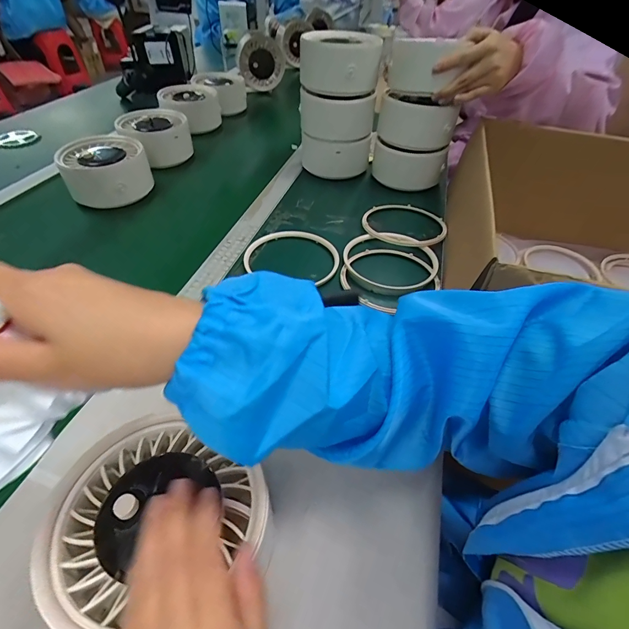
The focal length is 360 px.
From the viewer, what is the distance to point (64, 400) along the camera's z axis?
6.60 inches

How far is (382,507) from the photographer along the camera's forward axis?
316 millimetres

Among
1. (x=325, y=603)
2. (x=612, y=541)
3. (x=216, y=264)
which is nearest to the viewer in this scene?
(x=612, y=541)

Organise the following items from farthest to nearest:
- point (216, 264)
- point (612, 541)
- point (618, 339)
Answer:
point (216, 264) > point (618, 339) > point (612, 541)

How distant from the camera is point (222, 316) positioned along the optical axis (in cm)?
17.9

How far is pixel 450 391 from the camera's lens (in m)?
0.237

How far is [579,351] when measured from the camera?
0.656 feet

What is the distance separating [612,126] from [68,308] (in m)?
0.815

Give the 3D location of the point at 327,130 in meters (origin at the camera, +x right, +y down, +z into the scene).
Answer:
(0.026, -0.350, 0.690)

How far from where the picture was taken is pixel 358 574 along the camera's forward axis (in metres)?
0.297

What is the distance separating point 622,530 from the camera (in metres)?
0.156

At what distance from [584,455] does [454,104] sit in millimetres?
615

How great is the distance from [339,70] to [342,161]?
0.150 m

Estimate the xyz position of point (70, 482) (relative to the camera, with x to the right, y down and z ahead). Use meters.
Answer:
(-0.166, 0.115, 0.248)

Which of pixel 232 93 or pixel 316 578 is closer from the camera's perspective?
pixel 316 578

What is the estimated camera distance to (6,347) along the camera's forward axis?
5.82 inches

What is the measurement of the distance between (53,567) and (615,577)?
296mm

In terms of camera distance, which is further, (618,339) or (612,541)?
(618,339)

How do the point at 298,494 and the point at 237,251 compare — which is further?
the point at 237,251

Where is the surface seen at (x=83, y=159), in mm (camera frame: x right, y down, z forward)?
(-395, -266, 623)

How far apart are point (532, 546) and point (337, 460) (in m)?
0.122

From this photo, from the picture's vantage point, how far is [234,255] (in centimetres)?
54.3

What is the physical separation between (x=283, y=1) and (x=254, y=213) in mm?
1927
